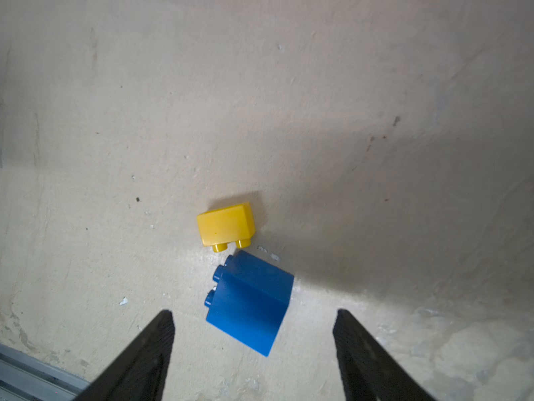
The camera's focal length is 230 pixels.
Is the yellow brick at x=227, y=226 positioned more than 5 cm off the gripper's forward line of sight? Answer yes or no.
no
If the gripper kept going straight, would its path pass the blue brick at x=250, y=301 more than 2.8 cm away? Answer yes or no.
no
